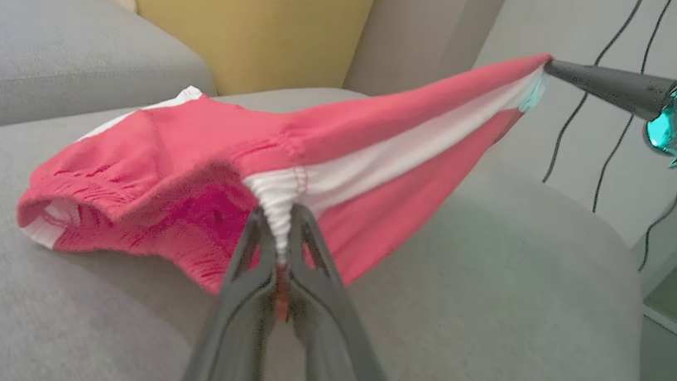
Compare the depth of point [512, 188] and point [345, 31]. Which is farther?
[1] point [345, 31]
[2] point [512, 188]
[1]
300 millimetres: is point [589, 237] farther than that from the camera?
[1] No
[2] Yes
[2]
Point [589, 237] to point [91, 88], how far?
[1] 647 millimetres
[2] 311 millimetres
[1]
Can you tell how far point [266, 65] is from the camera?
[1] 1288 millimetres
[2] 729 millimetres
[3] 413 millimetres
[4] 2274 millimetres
[2]
